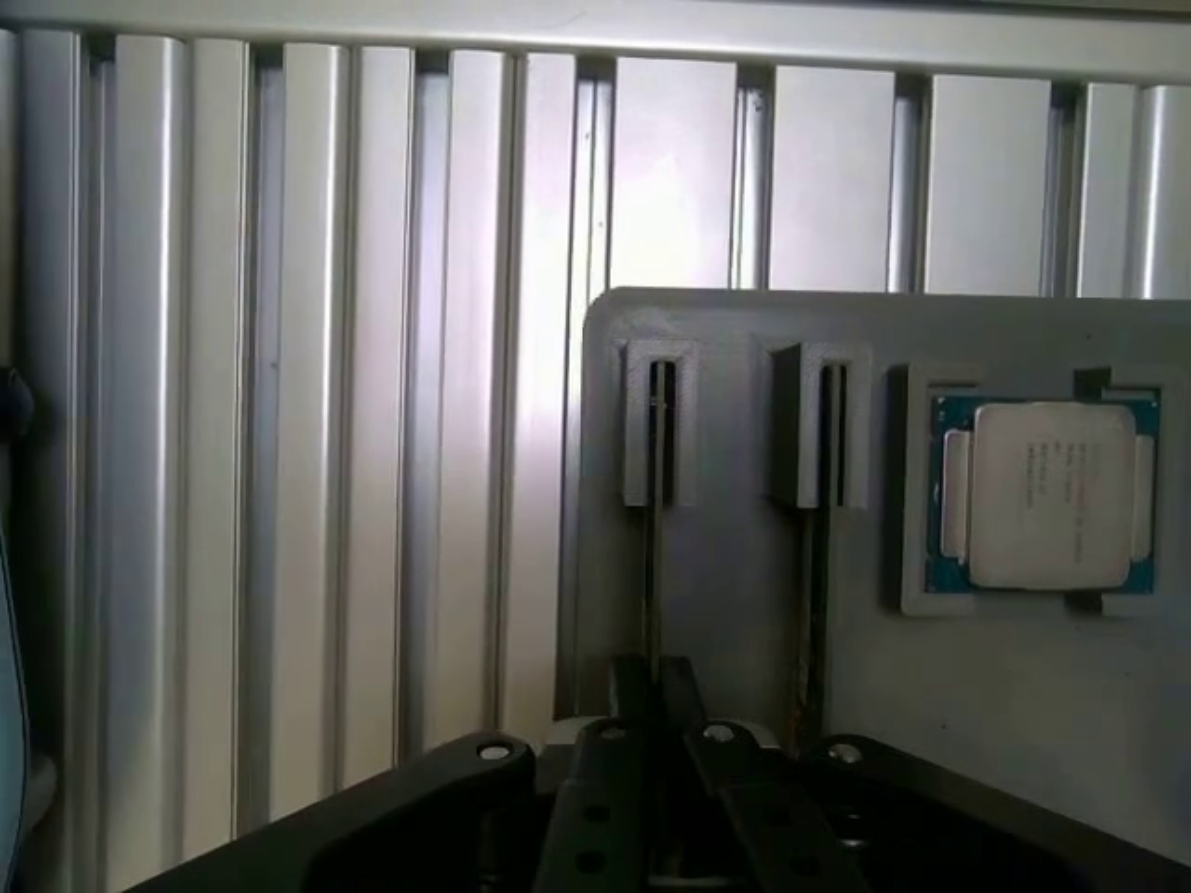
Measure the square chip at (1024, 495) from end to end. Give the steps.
Physical span: about 5.2 cm
Endpoints: (930, 493), (1152, 498)
Span in pixels = sqrt((1152 - 930)^2 + (498 - 493)^2) = 222 px
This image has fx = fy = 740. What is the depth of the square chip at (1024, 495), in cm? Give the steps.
Distance = focal length * physical span / span in pixels = 740 * 5.2 / 222 = 17.3 cm
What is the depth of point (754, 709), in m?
0.177
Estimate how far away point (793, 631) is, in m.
0.177
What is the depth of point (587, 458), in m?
0.177
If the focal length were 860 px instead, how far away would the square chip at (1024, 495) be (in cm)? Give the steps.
Distance = focal length * physical span / span in pixels = 860 * 5.2 / 222 = 20.1 cm
